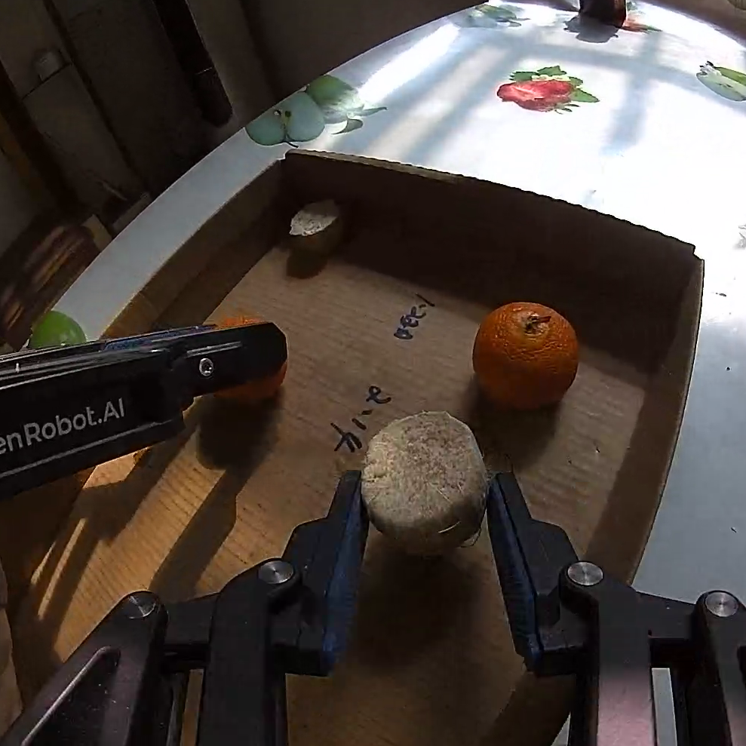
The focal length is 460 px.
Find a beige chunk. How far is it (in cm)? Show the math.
Position in the image: (424, 467)
Edge pixels: (405, 418), (444, 551)
Span in the image = √((444 − 405)² + (551 − 418)²) = 139 px
Physical span ≈ 3.5 cm
Distance = focal length × physical span / span in the image = 460 × 3.5 / 139 = 11.6 cm
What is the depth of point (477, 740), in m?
0.101
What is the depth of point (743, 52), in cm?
32.9
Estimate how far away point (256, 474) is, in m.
0.157
